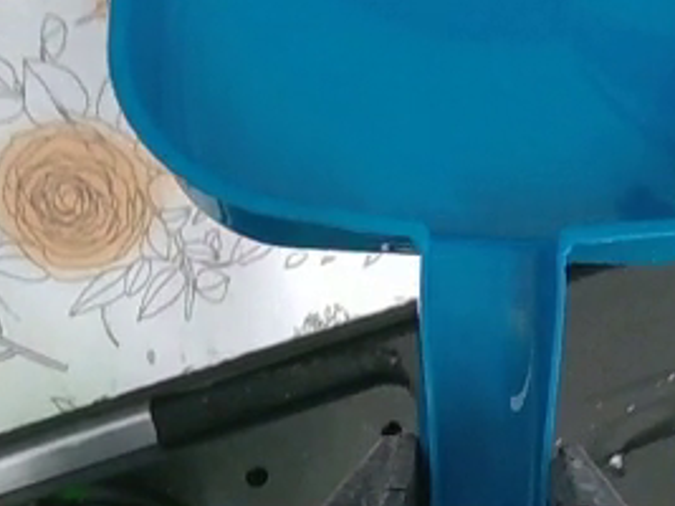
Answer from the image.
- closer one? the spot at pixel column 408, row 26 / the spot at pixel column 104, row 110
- The spot at pixel column 408, row 26
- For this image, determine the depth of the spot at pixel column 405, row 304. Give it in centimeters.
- 28.6 centimetres
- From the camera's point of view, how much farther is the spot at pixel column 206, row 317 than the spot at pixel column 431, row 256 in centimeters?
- 14.2 centimetres
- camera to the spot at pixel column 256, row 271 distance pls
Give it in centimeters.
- 27.9 centimetres
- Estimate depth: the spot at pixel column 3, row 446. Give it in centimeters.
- 28.3 centimetres
